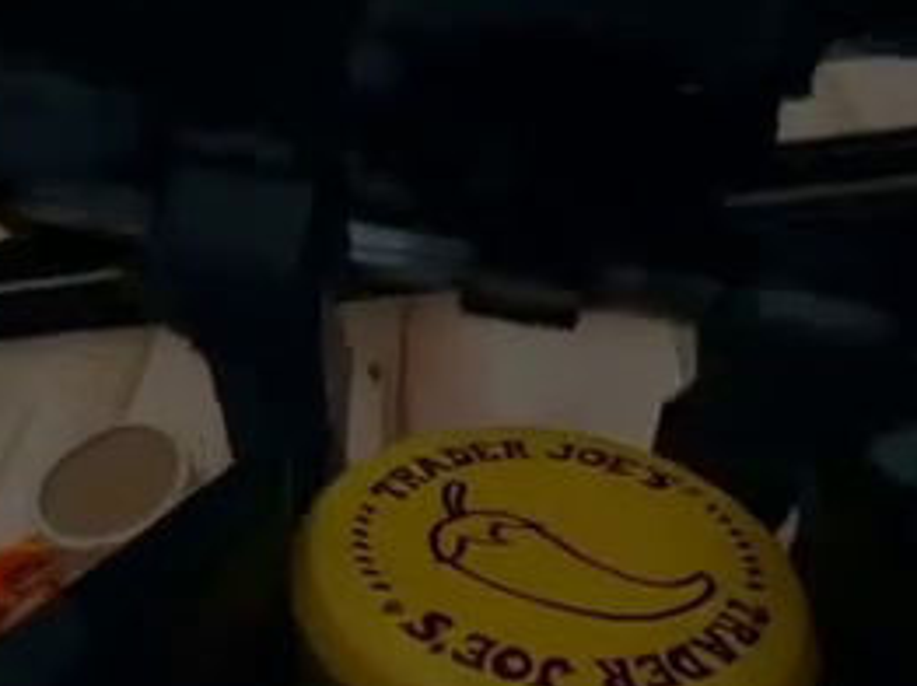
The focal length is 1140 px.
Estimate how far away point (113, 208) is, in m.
0.172
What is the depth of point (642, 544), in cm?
9.5
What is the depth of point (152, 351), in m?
0.626
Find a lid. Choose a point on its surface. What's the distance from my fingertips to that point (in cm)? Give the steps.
Where the fingertips would meet: pixel (537, 512), depth ≈ 11.0 cm
Lid: pixel (547, 600), depth ≈ 8.9 cm
Forward = object depth − fingertip depth = 8.9 − 11.0 = -2.1 cm
Right of the fingertips ≈ -0.1 cm
Down from the fingertips ≈ 0.3 cm
Straight-line distance = √(forward² + right² + down²) = √((-2.1)² + (-0.1)² + 0.3²) = 2.1 cm
